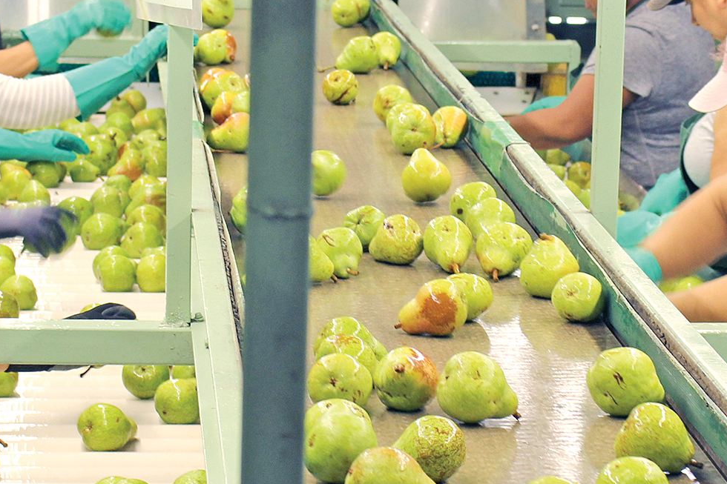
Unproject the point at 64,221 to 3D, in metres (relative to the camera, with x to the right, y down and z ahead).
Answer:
(-0.88, -0.06, 4.38)

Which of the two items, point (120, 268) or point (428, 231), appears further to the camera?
point (120, 268)

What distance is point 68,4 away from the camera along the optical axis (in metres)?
7.17

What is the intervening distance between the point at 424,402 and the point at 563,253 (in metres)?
0.65

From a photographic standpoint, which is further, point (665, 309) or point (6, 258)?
point (6, 258)

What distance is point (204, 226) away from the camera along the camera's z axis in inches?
119

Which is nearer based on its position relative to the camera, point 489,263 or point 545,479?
point 545,479

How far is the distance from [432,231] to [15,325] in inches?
34.8

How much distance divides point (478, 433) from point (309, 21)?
1412 mm

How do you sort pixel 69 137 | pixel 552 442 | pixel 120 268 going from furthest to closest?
1. pixel 69 137
2. pixel 120 268
3. pixel 552 442

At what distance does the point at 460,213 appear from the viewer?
134 inches

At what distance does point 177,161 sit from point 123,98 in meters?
3.09

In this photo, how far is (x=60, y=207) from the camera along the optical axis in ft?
14.5

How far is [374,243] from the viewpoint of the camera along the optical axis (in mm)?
3196

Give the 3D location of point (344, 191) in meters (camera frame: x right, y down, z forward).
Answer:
(-0.05, -0.12, 3.60)

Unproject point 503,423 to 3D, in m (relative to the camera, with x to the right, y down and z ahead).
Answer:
(0.23, 0.30, 2.40)

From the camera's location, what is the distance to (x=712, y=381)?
7.38 ft

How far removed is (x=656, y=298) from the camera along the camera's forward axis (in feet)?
8.60

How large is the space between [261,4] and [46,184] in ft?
14.2

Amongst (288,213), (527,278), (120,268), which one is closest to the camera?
(288,213)

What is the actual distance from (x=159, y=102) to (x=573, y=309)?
4.19 m

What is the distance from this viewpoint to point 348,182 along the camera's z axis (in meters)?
3.69

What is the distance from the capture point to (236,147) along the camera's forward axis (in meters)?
4.01
